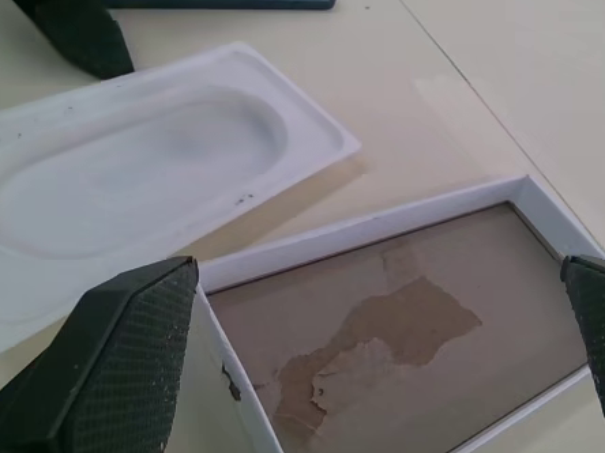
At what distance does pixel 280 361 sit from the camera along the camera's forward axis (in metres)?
0.187

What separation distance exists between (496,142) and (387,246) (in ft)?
0.402

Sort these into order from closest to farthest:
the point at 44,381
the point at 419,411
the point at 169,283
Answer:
the point at 44,381
the point at 169,283
the point at 419,411

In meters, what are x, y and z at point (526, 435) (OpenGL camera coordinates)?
(0.082, -0.076, -0.188)

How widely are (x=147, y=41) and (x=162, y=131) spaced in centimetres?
7.0

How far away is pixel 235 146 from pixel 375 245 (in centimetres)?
8.0

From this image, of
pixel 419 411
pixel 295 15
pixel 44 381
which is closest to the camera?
pixel 44 381

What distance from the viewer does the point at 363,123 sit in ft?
0.938

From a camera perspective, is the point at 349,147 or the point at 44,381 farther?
the point at 349,147

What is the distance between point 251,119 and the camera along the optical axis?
0.266 m

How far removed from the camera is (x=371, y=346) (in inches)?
7.83

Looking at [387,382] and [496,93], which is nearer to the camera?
[387,382]

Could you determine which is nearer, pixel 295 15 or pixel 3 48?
pixel 3 48

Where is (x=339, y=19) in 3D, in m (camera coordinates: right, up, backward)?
(0.025, 0.137, -0.356)

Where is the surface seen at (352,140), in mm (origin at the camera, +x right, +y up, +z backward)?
(26, 44, -274)

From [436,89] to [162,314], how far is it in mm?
286

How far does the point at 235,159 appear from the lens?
24.5 cm

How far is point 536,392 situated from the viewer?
0.663 feet

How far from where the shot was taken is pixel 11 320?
173mm

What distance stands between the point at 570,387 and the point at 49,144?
0.762 ft

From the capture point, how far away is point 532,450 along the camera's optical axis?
184 millimetres

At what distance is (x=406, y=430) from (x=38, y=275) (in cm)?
13.6

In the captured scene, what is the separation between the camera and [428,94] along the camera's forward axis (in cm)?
32.3
